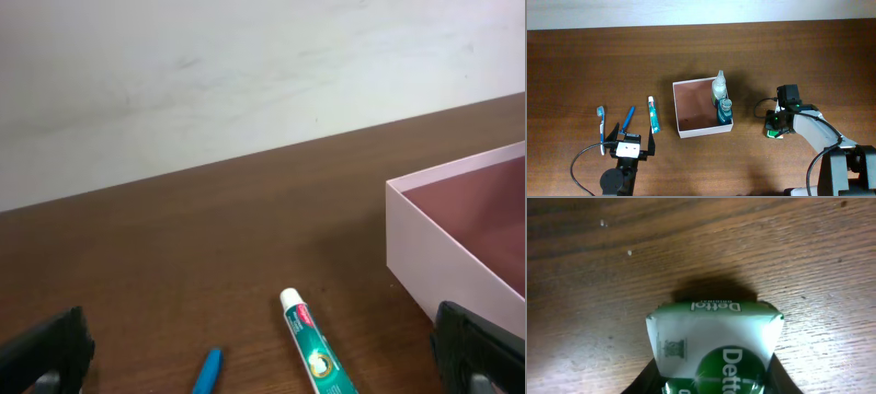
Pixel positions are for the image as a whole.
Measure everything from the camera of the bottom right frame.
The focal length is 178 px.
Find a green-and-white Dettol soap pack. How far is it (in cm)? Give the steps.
Position in the image: (712, 340)
Opposite edges: (652, 347), (775, 347)
Apparent span = 775 - 652 = 123 px
Actual span ≈ 4.9 cm
Depth = focal length × actual span / apparent span = 178 × 4.9 / 123 = 7.1 cm
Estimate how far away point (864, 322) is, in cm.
9.5
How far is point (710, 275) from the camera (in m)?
0.09
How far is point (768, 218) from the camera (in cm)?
8.4
